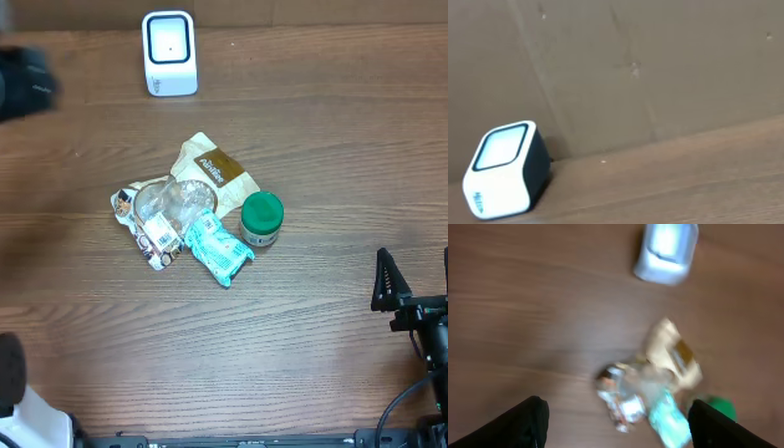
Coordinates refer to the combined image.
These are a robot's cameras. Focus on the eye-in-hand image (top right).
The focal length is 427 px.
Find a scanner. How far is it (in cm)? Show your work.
Position in the image: (508, 169)
Endpoints: (463, 181), (551, 159)
Size in the image = sqrt((551 - 463)^2 + (181 - 159)^2) = 91 px
Physical size: about 12.3 cm
Distance = focal length * physical size / size in the image = 427 * 12.3 / 91 = 57.7 cm
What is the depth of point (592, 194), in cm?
55.9
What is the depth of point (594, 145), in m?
0.687
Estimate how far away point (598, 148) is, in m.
0.689
